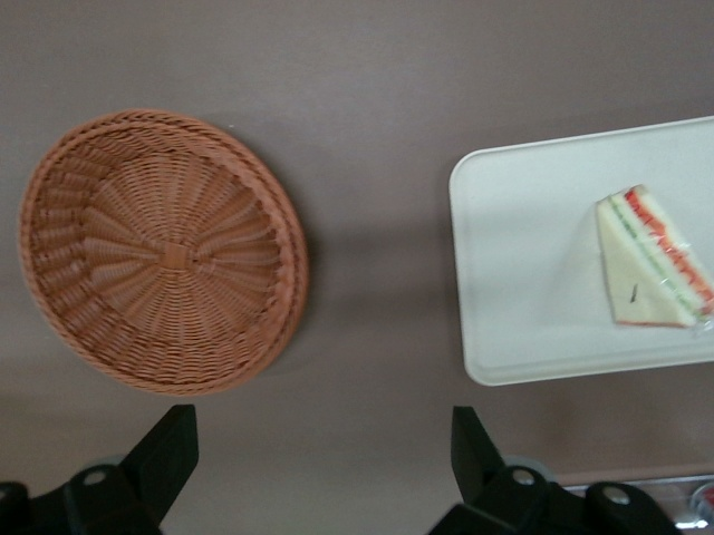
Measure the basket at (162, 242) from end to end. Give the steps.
True size ≈ 28.8 cm
Opposite edges: (56, 144), (272, 360)
Size in pixels = √((272 − 56)² + (360 − 144)²) = 305 px
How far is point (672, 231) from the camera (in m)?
0.41
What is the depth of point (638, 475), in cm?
53.7
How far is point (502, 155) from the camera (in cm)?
43.8
